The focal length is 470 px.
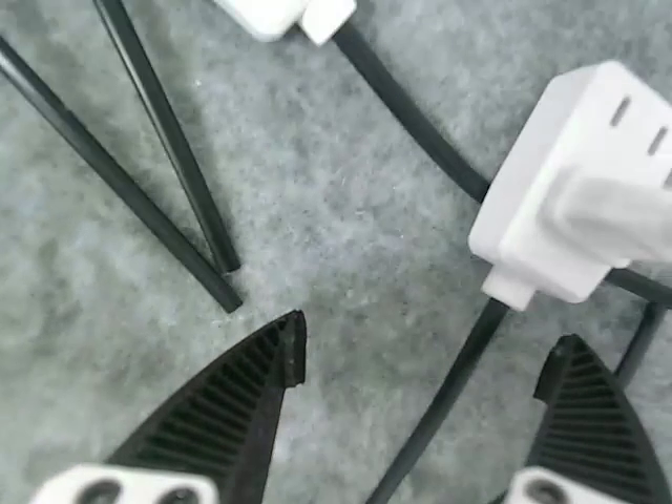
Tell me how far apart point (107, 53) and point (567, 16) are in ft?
0.368

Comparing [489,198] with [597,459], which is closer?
[597,459]

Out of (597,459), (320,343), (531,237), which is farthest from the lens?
(320,343)

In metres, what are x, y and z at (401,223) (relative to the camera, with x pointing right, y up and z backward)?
(0.015, 0.008, -0.127)

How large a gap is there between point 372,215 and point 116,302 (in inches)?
2.76

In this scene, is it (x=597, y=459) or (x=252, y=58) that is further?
(x=252, y=58)

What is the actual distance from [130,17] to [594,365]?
0.131 metres

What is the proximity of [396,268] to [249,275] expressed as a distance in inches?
1.56

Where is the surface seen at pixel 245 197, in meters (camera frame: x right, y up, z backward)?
(-0.026, 0.014, -0.120)

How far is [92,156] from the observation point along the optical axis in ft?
0.361

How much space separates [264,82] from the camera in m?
0.115

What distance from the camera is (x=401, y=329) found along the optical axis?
0.440 ft

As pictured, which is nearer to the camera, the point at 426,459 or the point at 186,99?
the point at 186,99

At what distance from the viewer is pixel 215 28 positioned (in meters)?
0.110

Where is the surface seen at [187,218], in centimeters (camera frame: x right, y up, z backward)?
(-4.0, 0.9, -12.0)

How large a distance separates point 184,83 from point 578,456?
0.113 meters

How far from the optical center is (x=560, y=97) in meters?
0.114

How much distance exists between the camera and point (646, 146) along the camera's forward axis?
111mm

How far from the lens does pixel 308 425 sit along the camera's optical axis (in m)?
0.137

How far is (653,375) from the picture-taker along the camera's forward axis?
148 mm

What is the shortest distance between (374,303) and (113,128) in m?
0.079

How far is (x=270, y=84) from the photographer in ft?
0.377

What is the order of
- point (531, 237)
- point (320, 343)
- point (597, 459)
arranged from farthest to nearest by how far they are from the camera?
1. point (320, 343)
2. point (531, 237)
3. point (597, 459)
